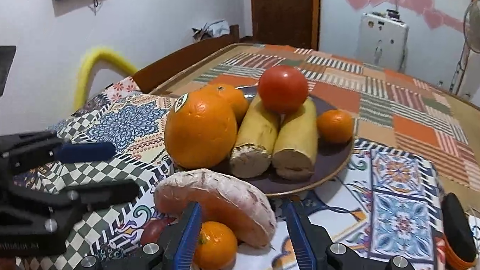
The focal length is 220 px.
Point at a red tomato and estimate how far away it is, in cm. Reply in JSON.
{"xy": [283, 87], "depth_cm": 18.8}
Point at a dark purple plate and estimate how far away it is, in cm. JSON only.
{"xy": [333, 158], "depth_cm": 19.0}
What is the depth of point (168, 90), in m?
0.821
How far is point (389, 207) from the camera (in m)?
0.165
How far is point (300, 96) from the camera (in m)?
0.193
